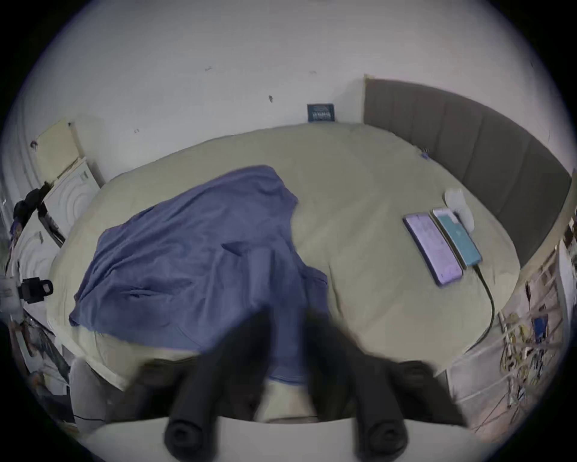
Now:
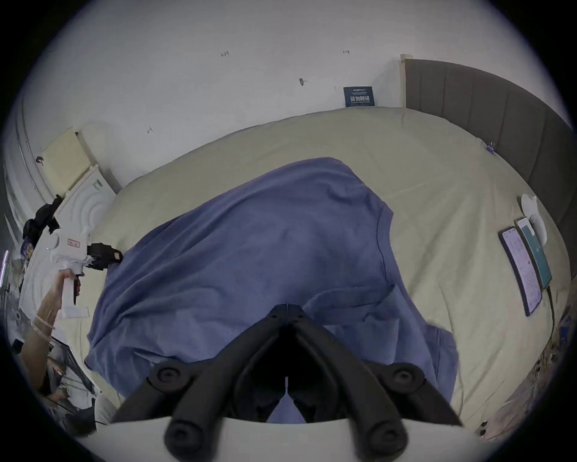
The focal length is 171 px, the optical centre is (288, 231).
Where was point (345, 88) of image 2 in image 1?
[309, 105]
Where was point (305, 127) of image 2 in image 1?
[265, 140]
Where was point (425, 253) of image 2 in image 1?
[317, 225]
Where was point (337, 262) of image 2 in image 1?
[253, 227]
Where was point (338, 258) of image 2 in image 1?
[253, 225]
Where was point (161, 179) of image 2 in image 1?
[143, 176]
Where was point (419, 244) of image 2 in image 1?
[314, 220]
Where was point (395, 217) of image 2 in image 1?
[301, 204]
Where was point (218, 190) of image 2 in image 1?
[189, 187]
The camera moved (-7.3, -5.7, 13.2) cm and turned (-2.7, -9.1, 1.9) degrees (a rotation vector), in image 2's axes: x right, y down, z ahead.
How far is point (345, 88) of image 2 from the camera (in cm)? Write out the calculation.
Match in image 1: (309, 105)
Lens distortion: too large to triangulate
Depth by eye ≈ 68.7 cm
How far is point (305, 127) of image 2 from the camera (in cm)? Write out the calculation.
Match in image 1: (265, 140)
Lens distortion: too large to triangulate
Depth by eye ≈ 57.3 cm
